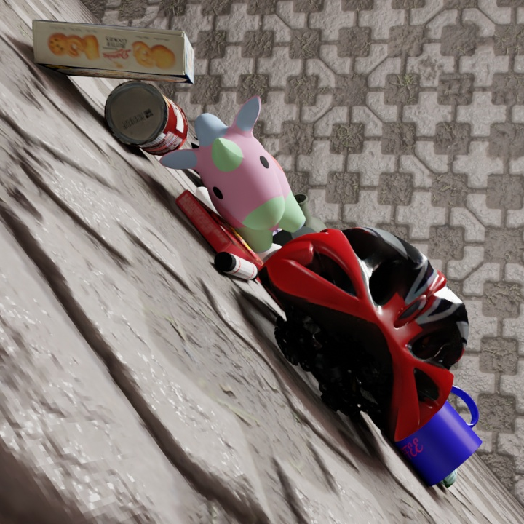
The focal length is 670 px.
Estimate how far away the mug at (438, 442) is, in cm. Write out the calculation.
Edges: (416, 471), (478, 409)
Actual span parallel to the image plane ~ 10.2 cm
Span in pixels = sqrt((478 - 416)**2 + (471 - 409)**2) = 88 px
Distance from the camera = focal length * actual span / span in pixels = 670 * 10.2 / 88 = 77.7 cm
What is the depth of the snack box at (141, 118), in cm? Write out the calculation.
Edges: (105, 118), (186, 118)
Actual span parallel to the image plane ~ 9.4 cm
Span in pixels = 186 - 105 = 81 px
Distance from the camera = focal length * actual span / span in pixels = 670 * 9.4 / 81 = 77.8 cm
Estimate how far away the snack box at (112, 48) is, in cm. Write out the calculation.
Edges: (33, 46), (194, 58)
Actual span parallel to the image plane ~ 16.9 cm
Span in pixels = sqrt((194 - 33)**2 + (58 - 46)**2) = 161 px
Distance from the camera = focal length * actual span / span in pixels = 670 * 16.9 / 161 = 70.3 cm
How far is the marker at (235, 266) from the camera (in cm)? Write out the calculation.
Edges: (213, 259), (257, 274)
Actual span parallel to the image plane ~ 4.9 cm
Span in pixels = sqrt((257 - 213)**2 + (274 - 259)**2) = 46 px
Distance from the camera = focal length * actual span / span in pixels = 670 * 4.9 / 46 = 71.4 cm
